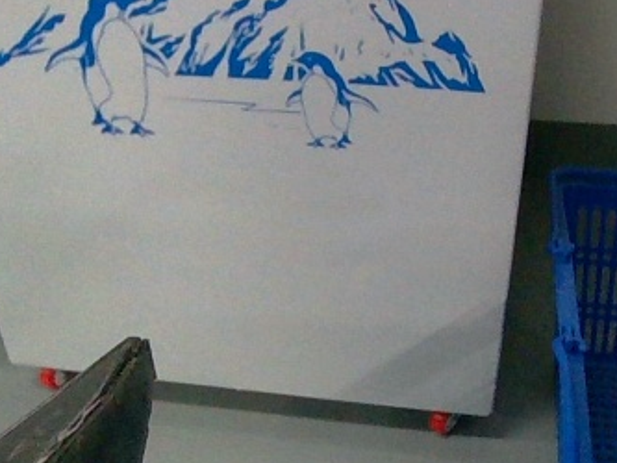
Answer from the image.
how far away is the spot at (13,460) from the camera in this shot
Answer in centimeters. 7.9 cm
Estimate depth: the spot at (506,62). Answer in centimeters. 54.9 cm
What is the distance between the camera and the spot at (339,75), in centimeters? 58.1 cm
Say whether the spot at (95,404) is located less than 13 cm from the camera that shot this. yes
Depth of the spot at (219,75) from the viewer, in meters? 0.602 m
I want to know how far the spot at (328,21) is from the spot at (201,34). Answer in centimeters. 10.3 cm
